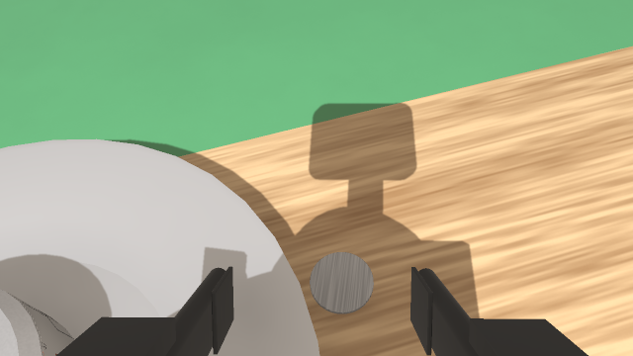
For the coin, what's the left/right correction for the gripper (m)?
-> Right 0.008m
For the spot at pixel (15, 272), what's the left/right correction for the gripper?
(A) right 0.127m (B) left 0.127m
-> B
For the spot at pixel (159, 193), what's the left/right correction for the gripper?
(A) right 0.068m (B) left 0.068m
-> B
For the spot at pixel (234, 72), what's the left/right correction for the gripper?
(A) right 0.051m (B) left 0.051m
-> B
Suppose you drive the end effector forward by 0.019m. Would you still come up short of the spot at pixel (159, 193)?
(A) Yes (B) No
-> A
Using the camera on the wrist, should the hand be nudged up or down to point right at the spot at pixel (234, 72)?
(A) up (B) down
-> A
